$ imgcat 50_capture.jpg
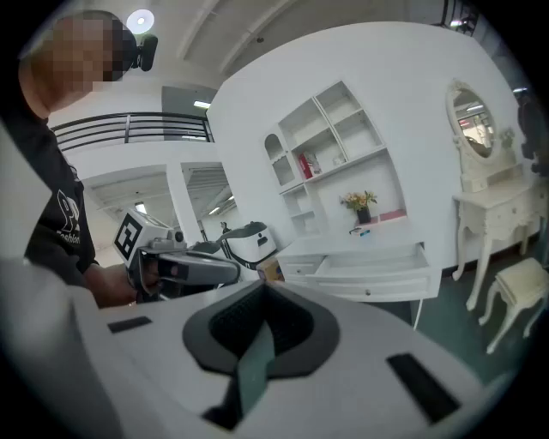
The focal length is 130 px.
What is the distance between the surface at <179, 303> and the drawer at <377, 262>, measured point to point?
The distance of the surface at <179, 303> from the drawer at <377, 262> is about 90.7 cm.

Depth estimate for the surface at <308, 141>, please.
The surface at <308, 141> sits 99.3 cm from the camera.

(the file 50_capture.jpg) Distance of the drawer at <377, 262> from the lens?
The distance from the camera to the drawer at <377, 262> is 60.8 cm.

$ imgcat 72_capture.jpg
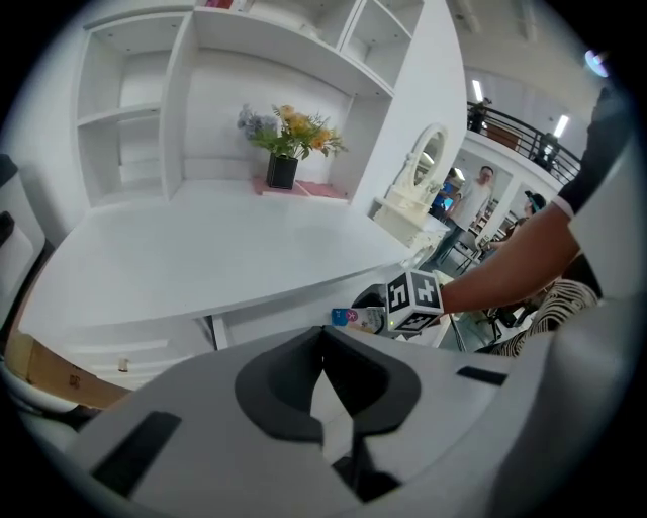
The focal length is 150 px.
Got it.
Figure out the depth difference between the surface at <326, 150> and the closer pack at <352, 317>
How much farther the surface at <326, 150> is than the pack at <352, 317> from the camera: 11.9 cm.

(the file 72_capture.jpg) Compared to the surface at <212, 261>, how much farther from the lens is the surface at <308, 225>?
The extra depth of the surface at <308, 225> over the surface at <212, 261> is 19.6 cm.

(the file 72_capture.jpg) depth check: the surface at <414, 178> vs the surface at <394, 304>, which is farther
Of the surface at <414, 178> and the surface at <394, 304>, the one farther from the camera is the surface at <414, 178>.

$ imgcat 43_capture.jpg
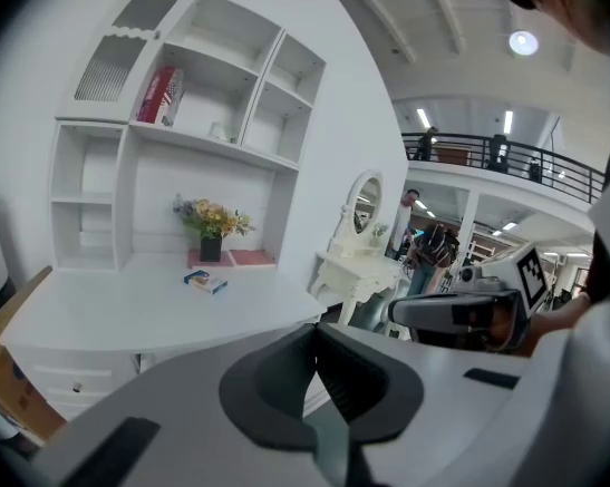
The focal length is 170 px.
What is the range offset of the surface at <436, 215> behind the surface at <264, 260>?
Depth-wise, the surface at <436, 215> exceeds the surface at <264, 260> by 370.2 cm.

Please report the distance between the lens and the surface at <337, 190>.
The camera sees the surface at <337, 190> at a depth of 133.3 cm.

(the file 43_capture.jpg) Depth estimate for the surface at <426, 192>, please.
The distance between the lens and the surface at <426, 192> is 407.0 cm.

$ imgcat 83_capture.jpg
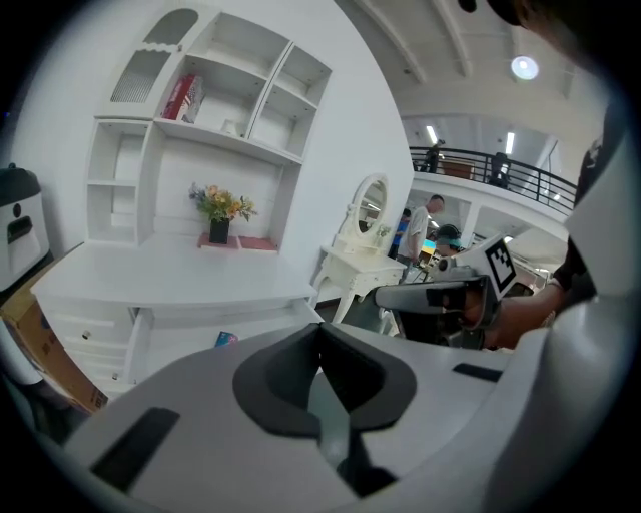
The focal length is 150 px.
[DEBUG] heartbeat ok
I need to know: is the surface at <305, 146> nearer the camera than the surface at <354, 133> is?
yes

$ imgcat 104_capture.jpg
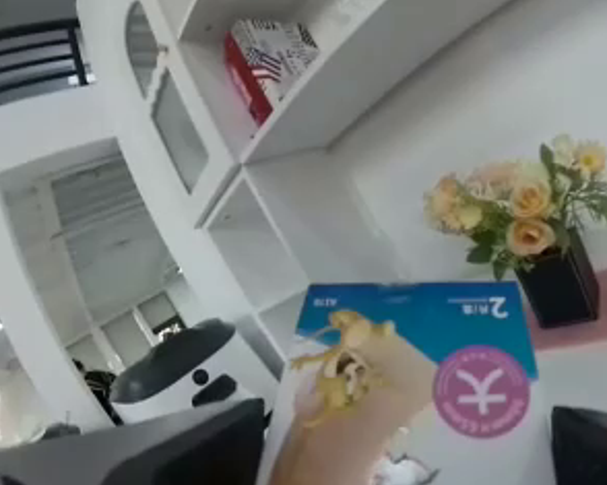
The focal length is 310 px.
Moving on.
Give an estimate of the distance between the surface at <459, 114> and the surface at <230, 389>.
Between the surface at <459, 114> and the surface at <230, 389>, the distance is 108.7 cm.

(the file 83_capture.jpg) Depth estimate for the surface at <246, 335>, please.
Judging by eye, the surface at <246, 335> is 43.5 cm from the camera.

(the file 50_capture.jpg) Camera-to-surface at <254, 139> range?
Relative to the camera, the surface at <254, 139> sits at a depth of 162.2 cm.

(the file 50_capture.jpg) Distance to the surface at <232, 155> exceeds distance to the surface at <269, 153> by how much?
The surface at <232, 155> is more remote from the camera than the surface at <269, 153> by 74.8 cm.

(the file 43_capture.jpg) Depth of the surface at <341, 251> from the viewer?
The z-distance from the camera to the surface at <341, 251> is 136.9 cm.

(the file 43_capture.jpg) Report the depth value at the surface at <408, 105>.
Looking through the camera, the surface at <408, 105> is about 325.4 cm away.

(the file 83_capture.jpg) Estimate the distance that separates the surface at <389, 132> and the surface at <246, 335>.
As the crow flies, the surface at <389, 132> to the surface at <246, 335> is 212.8 cm.

